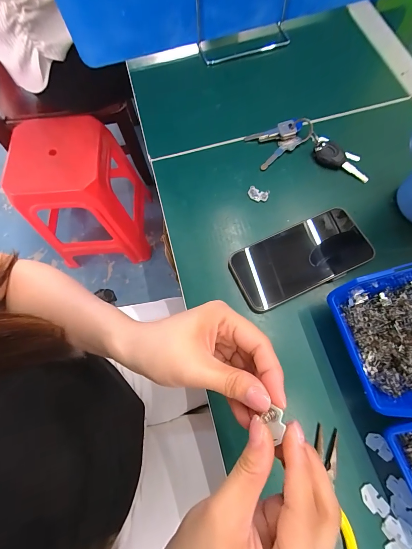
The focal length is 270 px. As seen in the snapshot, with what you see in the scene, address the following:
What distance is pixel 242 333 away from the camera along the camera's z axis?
0.189 meters

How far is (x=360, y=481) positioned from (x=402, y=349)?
0.131m

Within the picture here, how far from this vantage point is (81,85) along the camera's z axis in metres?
0.737

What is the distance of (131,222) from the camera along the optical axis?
3.070ft

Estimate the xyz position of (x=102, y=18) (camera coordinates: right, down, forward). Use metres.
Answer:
(-0.148, -0.366, 0.382)

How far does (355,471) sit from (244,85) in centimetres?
57.3

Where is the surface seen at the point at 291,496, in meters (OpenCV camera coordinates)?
(0.046, 0.120, 0.144)

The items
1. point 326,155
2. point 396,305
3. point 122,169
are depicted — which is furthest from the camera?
point 122,169

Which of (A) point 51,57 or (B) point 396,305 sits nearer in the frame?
(B) point 396,305

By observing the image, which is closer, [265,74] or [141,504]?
[141,504]

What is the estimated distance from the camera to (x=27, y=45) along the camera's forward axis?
63.3 cm

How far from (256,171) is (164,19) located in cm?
29.4

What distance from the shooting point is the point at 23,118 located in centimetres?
82.4

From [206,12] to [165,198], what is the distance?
12.04 inches

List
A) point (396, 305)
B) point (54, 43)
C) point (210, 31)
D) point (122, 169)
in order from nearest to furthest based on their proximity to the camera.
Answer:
point (396, 305) < point (210, 31) < point (54, 43) < point (122, 169)

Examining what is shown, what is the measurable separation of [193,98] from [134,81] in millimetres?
104

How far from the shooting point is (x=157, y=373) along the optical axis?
0.185 metres

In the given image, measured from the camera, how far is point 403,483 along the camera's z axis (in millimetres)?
248

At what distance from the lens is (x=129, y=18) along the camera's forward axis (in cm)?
38.7

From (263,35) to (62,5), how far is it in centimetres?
31.4

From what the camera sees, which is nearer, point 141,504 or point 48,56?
point 141,504

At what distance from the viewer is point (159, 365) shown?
0.603 feet

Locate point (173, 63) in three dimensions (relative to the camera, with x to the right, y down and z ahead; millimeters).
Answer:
(-55, -358, 453)
